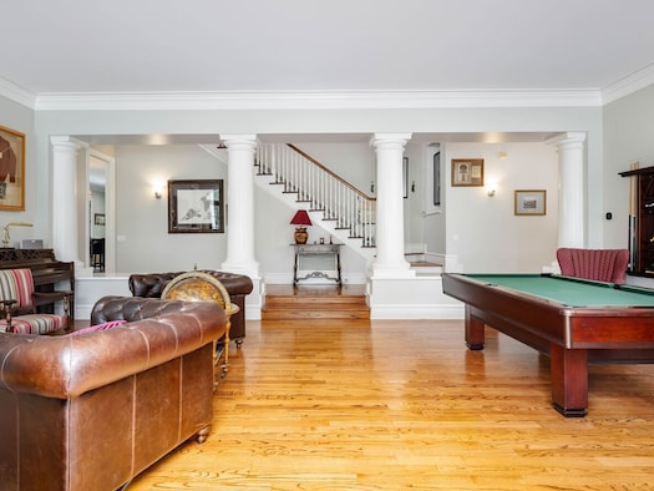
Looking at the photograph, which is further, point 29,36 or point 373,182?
point 373,182

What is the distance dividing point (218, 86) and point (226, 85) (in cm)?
12

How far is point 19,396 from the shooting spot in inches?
71.9

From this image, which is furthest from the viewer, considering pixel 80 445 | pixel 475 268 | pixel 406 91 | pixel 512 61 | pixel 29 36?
pixel 475 268

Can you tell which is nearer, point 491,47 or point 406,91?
point 491,47

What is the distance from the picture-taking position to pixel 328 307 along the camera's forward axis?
6.63m

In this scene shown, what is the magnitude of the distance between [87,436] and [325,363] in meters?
2.69

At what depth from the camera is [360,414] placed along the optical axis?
312cm

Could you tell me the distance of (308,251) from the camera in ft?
27.1

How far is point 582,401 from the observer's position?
309cm

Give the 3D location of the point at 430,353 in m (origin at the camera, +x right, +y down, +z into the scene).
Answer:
(1.08, 1.13, 4.62)

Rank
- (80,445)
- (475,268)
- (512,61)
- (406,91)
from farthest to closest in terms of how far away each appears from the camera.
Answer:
(475,268) > (406,91) > (512,61) > (80,445)

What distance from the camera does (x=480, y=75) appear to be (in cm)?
539

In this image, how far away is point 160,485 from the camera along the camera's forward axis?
7.24 feet

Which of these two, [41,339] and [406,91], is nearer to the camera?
[41,339]

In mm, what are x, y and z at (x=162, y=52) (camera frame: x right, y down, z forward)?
(-1790, -2090, 4520)

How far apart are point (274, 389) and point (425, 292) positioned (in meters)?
3.36

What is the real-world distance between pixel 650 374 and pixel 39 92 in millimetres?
7836

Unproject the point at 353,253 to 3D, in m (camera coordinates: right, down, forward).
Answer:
(0.53, 0.16, 9.06)

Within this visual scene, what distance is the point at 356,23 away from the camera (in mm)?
3960

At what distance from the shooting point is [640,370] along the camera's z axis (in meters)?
4.19

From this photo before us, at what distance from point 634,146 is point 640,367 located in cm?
283

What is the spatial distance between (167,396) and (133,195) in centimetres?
755
